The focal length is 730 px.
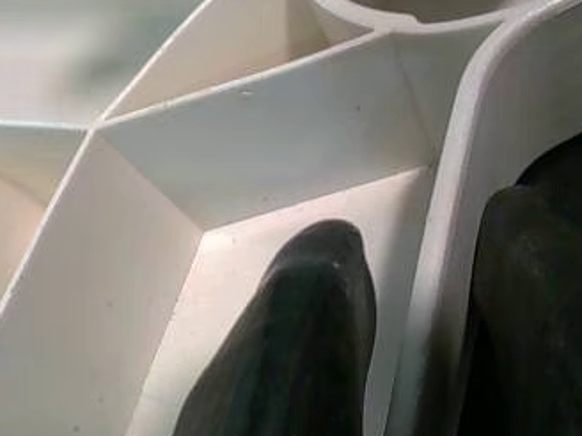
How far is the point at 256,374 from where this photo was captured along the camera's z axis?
0.221ft

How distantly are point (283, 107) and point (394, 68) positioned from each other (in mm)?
22

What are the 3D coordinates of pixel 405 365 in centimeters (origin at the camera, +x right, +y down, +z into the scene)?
(1.3, 1.6, 8.1)

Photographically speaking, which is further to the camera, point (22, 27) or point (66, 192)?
point (22, 27)

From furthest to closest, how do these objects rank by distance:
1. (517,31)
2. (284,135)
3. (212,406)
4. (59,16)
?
(59,16) → (284,135) → (517,31) → (212,406)

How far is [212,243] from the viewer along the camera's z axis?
15.3cm

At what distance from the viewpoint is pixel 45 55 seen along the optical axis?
0.208 meters

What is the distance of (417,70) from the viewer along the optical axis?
11.4cm

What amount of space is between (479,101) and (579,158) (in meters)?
0.042

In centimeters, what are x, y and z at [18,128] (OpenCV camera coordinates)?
(-5.4, -1.8, 14.9)

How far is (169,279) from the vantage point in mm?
149

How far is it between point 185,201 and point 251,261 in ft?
0.063

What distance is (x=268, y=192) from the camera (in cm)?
14.3

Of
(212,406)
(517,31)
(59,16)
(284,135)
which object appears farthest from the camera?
(59,16)

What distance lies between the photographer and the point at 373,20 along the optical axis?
0.114 m

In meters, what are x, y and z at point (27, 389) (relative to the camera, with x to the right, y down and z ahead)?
(-0.042, 0.027, 0.124)

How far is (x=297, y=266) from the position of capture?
80mm

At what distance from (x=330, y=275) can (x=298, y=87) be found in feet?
0.177

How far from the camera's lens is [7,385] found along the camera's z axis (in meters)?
0.121

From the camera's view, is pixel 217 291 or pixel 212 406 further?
pixel 217 291

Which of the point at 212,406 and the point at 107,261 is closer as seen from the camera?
the point at 212,406

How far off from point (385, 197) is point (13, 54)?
0.446 feet

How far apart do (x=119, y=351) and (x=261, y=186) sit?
1.58 inches
